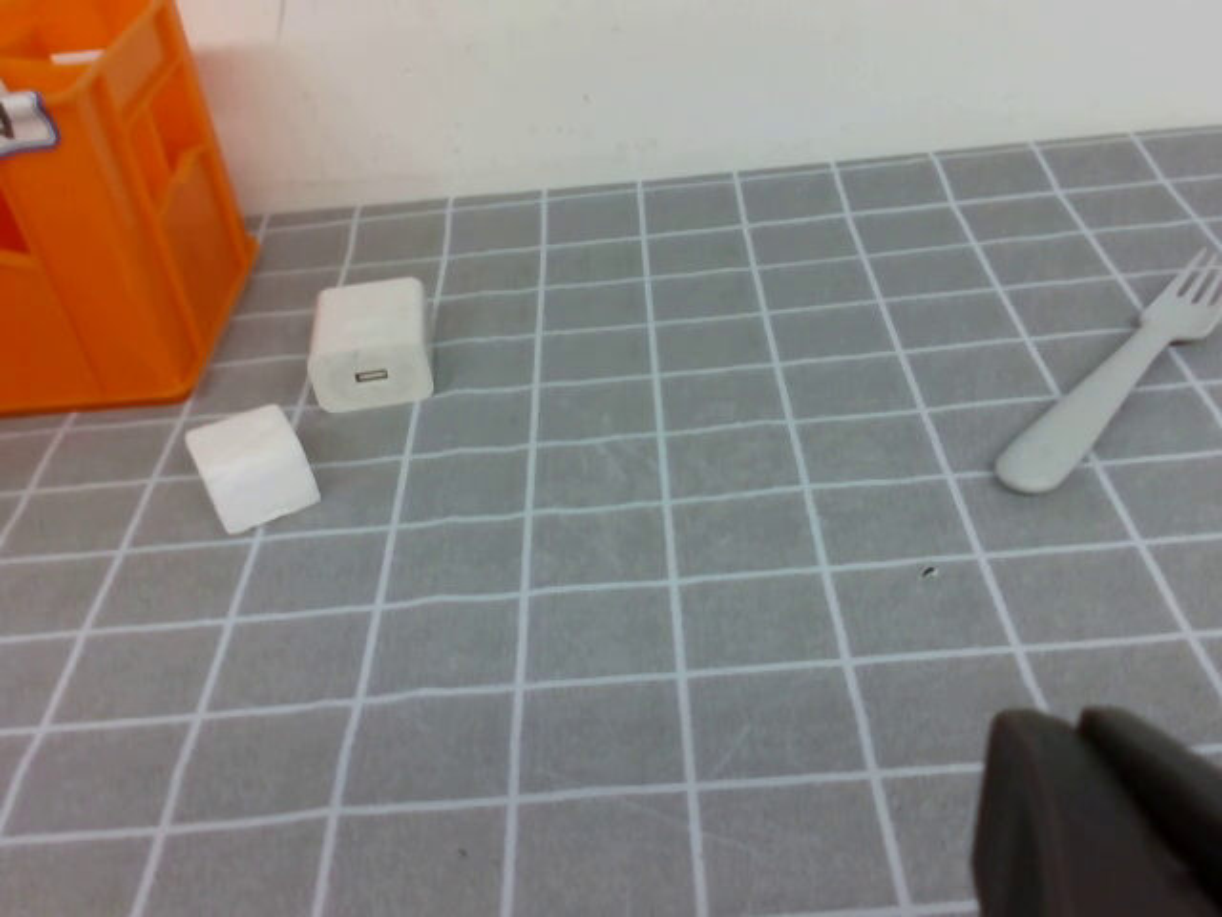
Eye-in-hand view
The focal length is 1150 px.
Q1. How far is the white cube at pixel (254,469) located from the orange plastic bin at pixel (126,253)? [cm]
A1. 10.9 centimeters

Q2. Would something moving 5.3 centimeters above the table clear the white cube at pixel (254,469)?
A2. yes

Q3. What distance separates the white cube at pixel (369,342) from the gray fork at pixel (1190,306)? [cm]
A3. 34.1 centimeters

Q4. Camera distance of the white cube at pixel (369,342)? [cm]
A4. 47.3 centimeters

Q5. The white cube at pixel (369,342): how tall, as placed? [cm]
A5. 2.9 centimeters

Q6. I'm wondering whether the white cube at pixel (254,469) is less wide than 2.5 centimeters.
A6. no

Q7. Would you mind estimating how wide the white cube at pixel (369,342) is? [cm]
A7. 4.6 centimeters

